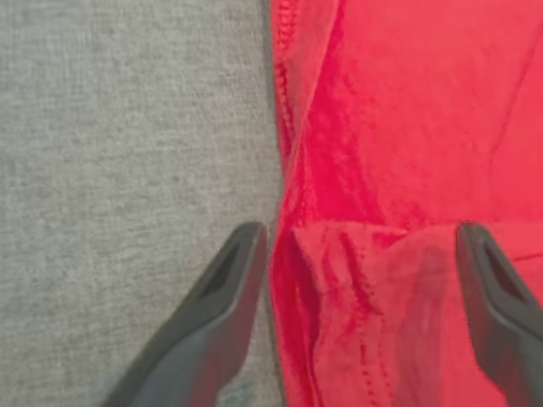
### Camera-to-spot at pixel 206,27 range?
[1] 15.0cm
[2] 8.6cm
1

### Measure the straight-line distance from the spot at pixel 433,22 to the spot at pixel 322,351.
[1] 49.3cm
[2] 5.1cm
[3] 23.1cm
[4] 10.8cm
4

### Which is at a greater distance from the camera, the spot at pixel 278,75 or the spot at pixel 322,351?
[1] the spot at pixel 322,351
[2] the spot at pixel 278,75
2

### Now determine: the spot at pixel 308,405 or the spot at pixel 433,22, which is farther from the camera?
[1] the spot at pixel 433,22
[2] the spot at pixel 308,405
1

### How far away from the viewer does the spot at pixel 265,366 sit?
[1] 12.0cm
[2] 19.3cm
[3] 31.2cm
[4] 7.4cm
1

### 6cm: is the spot at pixel 5,128 farther than that from the camera?
[1] Yes
[2] No
1

### Estimate, in the real 3D scene, the distance from the spot at pixel 278,75 to the spot at pixel 206,27.
[1] 0.8cm
[2] 1.5cm
[3] 5.3cm
[4] 2.8cm
4

